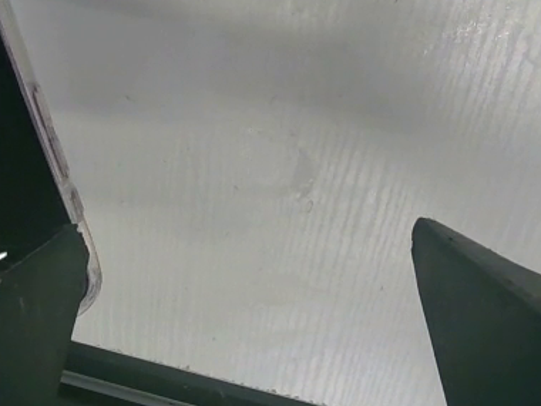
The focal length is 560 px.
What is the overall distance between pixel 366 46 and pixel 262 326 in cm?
13.4

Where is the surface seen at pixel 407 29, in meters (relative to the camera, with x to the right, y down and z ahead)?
(0.051, -0.064, 0.203)

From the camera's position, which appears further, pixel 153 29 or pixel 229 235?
pixel 229 235

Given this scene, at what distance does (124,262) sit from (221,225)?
2.08 inches

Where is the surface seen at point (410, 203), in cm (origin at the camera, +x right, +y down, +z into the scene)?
(5.7, 0.0, 22.8)

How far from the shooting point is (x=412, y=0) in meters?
0.200

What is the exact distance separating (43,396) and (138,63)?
0.473 feet

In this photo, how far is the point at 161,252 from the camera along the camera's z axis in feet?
0.840

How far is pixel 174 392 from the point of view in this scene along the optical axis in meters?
0.286

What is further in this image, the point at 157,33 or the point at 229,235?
the point at 229,235

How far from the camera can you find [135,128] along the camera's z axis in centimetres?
23.6

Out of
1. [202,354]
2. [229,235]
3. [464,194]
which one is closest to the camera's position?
[464,194]

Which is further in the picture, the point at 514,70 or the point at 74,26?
the point at 74,26

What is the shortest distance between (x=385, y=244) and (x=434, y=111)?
59 mm

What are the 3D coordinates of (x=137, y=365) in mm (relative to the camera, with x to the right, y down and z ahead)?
(-67, 82, 283)

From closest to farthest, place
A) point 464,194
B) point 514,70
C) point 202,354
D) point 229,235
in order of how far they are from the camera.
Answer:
point 514,70 < point 464,194 < point 229,235 < point 202,354

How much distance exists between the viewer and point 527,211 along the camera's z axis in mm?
221

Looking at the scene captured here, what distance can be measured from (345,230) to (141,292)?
102 millimetres

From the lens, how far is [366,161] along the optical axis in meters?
0.225

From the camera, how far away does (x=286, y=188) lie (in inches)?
9.24

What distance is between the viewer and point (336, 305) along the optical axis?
0.251 meters

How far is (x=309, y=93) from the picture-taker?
218mm

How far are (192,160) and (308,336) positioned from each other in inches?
3.81
